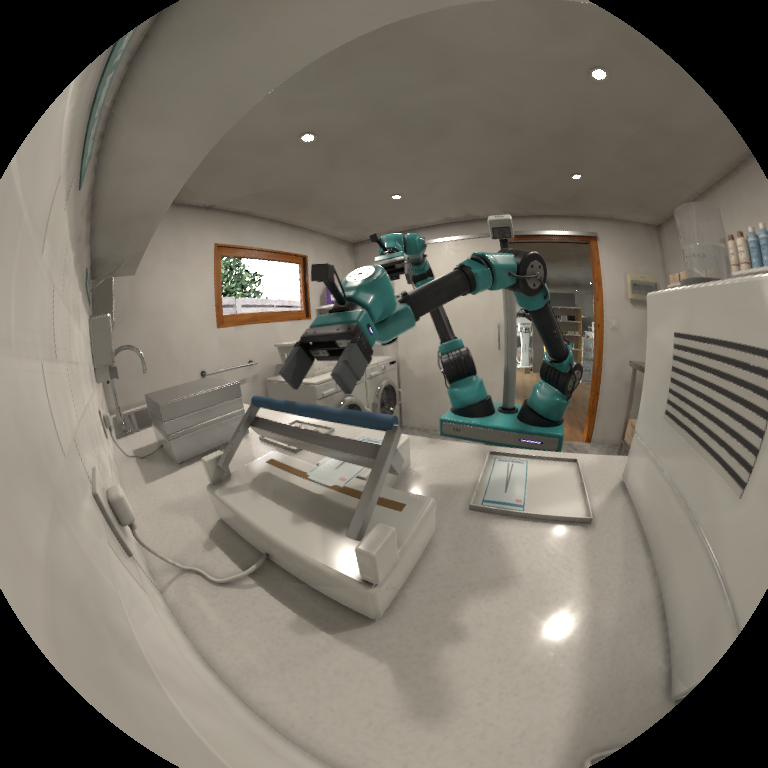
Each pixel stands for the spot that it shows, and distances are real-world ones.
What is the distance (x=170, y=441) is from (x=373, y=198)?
2098mm

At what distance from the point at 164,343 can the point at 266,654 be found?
5.824 ft

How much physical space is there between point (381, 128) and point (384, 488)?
1531 mm

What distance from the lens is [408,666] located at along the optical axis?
0.137m

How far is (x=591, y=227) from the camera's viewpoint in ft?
5.247

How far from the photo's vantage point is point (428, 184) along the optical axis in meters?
1.515

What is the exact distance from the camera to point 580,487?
34.5cm

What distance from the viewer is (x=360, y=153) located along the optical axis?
43.32 inches

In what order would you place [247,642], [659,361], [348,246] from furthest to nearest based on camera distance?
[348,246], [659,361], [247,642]

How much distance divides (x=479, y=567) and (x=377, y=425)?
219 millimetres

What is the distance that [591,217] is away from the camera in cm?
156.4

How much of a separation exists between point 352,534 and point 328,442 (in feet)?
0.391

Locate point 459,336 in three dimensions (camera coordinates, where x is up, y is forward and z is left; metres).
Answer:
(0.470, 2.493, -0.747)

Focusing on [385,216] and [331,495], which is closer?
[331,495]

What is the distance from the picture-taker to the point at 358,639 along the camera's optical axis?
170mm

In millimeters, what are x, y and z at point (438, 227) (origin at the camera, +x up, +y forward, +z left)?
(1634, 2362, -569)

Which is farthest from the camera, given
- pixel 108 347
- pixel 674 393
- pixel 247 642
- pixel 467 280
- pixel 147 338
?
pixel 147 338

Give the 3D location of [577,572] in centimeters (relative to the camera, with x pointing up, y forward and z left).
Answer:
(-22.8, 19.6, -23.4)

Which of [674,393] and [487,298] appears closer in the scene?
[674,393]

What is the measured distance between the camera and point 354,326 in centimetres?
32.9

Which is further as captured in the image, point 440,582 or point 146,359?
point 146,359

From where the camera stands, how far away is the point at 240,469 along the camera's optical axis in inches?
15.06

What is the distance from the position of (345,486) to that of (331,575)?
0.149m
